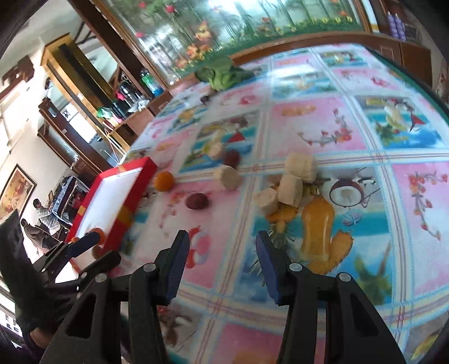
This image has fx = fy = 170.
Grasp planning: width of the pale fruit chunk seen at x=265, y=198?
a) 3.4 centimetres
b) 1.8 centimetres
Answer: b)
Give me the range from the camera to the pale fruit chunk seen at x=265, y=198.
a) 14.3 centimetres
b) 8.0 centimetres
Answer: a)
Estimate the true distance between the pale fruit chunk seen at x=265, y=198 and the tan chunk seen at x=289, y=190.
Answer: 2.2 centimetres
